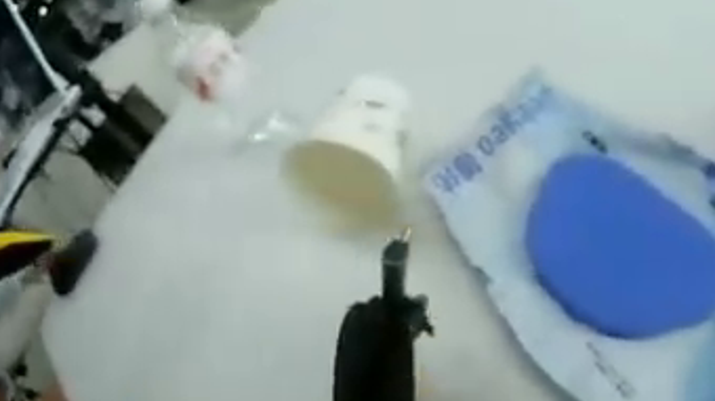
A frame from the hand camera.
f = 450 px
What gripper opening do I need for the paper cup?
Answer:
2.2 inches.
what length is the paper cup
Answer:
3.2 inches.
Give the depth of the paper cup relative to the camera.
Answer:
9.4 inches.
